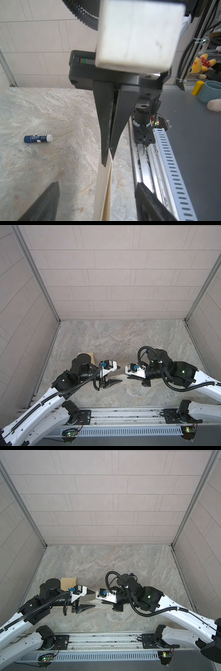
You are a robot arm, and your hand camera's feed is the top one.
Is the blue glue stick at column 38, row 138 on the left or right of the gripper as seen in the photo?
left
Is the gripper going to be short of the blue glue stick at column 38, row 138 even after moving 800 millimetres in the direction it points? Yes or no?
no
